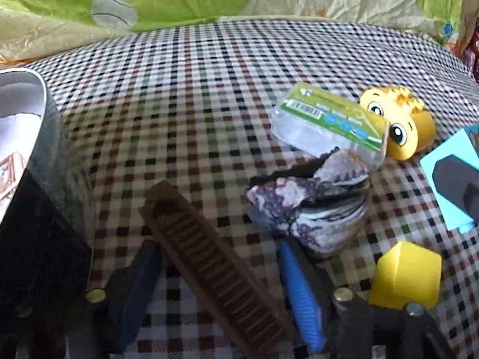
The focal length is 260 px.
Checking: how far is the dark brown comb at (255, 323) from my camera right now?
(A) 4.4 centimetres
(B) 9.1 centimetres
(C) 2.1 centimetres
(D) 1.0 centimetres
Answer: (B)
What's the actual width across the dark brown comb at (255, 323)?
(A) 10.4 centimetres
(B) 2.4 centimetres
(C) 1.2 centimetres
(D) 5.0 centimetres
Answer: (B)
